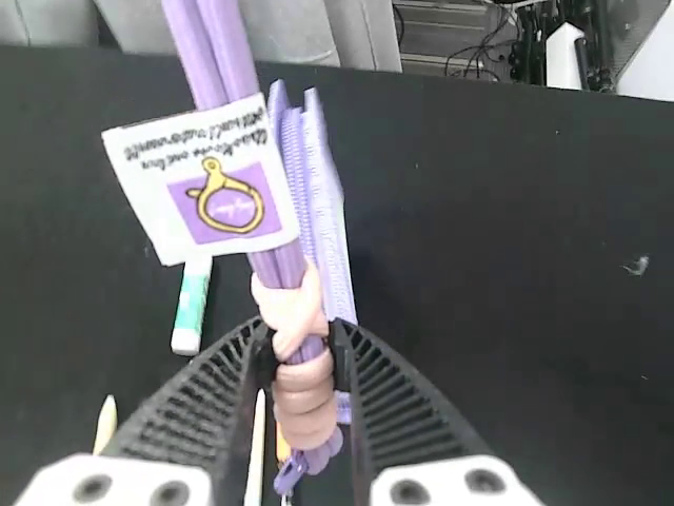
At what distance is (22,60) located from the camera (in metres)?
0.486

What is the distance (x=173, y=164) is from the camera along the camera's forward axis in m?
0.090

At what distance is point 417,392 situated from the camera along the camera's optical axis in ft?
0.322

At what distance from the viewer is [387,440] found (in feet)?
0.288

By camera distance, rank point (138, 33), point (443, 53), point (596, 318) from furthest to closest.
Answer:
point (443, 53) → point (138, 33) → point (596, 318)

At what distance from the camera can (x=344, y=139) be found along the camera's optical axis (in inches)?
16.71

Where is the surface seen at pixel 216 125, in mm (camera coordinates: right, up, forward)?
(-21, 22, 88)

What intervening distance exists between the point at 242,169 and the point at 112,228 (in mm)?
360

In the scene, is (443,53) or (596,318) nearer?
(596,318)

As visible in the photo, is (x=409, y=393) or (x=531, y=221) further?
(x=531, y=221)

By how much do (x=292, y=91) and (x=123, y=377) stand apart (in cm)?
28.5

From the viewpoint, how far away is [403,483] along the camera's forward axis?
7.6 cm

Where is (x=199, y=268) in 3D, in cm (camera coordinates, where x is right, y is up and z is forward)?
(-10.4, -1.7, 37.6)

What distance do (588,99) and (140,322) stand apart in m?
0.420

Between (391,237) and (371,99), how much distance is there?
0.137 metres

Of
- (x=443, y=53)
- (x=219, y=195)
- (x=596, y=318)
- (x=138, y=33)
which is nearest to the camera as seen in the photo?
(x=219, y=195)

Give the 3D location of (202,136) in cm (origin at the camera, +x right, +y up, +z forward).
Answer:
(-2.4, 2.0, 8.9)

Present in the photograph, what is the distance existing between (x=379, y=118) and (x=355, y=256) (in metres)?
0.133

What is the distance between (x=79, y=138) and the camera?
0.444m

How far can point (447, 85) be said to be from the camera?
1.427ft

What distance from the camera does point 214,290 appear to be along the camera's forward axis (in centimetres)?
38.4

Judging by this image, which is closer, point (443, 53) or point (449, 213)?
point (449, 213)

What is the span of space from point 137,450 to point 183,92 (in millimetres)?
430
